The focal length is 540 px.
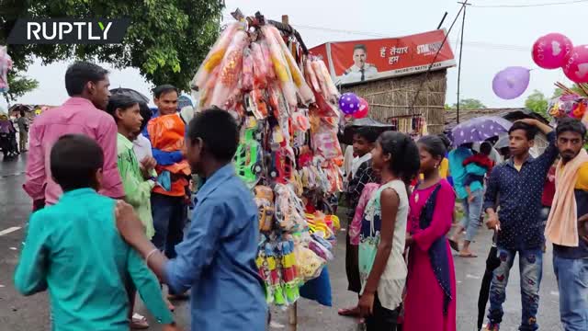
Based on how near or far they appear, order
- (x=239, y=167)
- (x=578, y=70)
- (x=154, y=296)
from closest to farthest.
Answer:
(x=154, y=296) < (x=239, y=167) < (x=578, y=70)

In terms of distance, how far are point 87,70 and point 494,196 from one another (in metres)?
3.09

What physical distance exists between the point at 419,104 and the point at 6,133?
15.3 m

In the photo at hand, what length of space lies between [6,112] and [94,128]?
747 inches

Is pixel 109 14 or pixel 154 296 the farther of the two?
pixel 109 14

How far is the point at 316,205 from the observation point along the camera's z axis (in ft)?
13.1

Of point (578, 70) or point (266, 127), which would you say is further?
point (578, 70)

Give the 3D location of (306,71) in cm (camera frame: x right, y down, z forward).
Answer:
(9, -67, 381)

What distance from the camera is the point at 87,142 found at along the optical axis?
6.69 feet

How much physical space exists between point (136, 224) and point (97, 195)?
0.20 m

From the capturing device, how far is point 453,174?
7.83 m

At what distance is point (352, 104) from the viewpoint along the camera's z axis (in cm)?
881

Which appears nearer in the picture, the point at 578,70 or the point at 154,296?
the point at 154,296

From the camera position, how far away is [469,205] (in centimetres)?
745

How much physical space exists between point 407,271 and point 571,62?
15.5ft

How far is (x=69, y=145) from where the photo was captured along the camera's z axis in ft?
6.58

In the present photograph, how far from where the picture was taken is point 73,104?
10.4ft

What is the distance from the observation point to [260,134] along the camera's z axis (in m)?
3.40

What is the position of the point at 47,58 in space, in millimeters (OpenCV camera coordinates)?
(-6720, -2916, 14688)

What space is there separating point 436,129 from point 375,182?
955cm

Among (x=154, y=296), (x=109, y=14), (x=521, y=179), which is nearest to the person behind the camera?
(x=154, y=296)

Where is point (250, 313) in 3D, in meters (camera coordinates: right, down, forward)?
(-0.16, 0.56, 2.03)

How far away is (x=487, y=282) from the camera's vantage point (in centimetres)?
415
